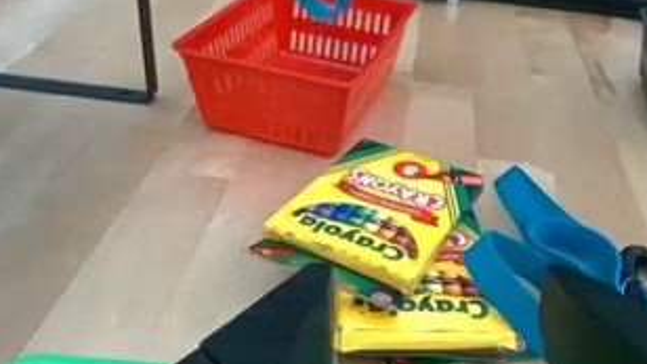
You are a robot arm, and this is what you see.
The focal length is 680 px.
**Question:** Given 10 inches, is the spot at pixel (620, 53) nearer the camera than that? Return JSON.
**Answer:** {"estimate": false}

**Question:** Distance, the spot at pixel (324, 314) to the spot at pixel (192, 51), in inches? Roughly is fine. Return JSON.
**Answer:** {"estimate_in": 13}

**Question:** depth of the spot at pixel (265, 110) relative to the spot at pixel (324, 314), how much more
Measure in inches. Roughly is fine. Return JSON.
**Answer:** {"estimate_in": 12}

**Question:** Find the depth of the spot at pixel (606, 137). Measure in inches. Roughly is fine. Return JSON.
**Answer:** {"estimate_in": 17}

